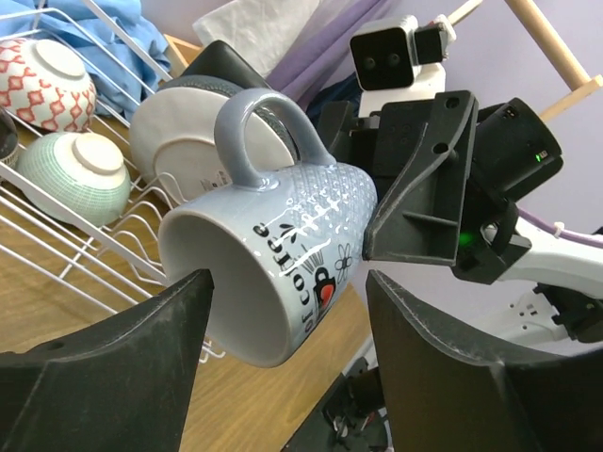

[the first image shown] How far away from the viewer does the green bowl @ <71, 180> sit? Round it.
Around 35 centimeters.
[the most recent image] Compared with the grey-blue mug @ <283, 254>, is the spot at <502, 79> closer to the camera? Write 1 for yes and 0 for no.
0
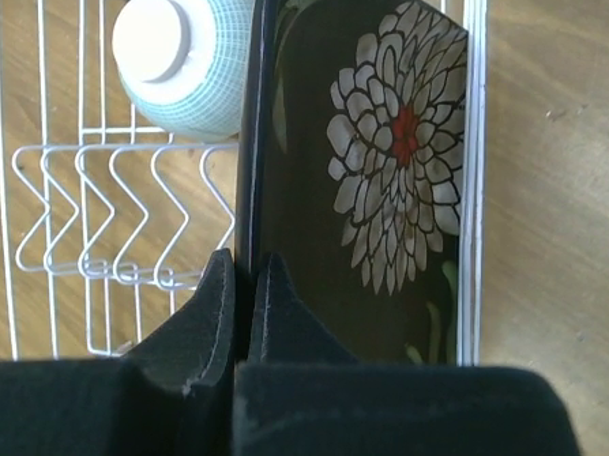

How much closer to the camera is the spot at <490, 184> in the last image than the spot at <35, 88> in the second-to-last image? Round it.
8 centimeters.
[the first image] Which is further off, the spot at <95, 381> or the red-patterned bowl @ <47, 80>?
The red-patterned bowl @ <47, 80>.
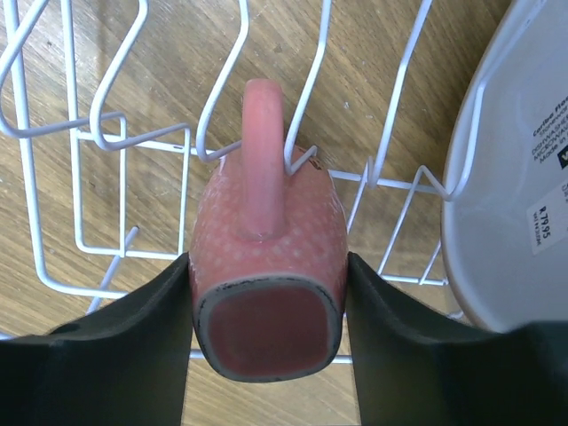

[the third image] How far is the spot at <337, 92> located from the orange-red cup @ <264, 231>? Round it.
Around 11 centimeters.
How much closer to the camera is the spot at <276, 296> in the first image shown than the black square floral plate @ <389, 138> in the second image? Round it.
7 centimeters.
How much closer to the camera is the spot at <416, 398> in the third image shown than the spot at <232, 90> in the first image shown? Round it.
36 centimeters.
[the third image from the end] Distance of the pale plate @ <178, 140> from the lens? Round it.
Around 40 centimeters.
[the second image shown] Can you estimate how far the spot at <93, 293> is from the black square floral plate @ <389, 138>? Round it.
Around 33 centimeters.
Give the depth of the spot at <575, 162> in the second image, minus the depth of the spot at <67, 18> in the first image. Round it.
-17 centimeters.
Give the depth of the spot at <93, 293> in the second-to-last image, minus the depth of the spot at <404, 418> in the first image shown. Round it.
34 centimeters.
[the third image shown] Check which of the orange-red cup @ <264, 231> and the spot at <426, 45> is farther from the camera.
The spot at <426, 45>.
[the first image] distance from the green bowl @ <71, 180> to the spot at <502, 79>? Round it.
Around 77 centimeters.
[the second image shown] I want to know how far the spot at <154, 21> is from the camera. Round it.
Around 28 centimeters.
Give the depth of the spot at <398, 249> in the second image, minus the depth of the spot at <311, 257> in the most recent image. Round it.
10 centimeters.
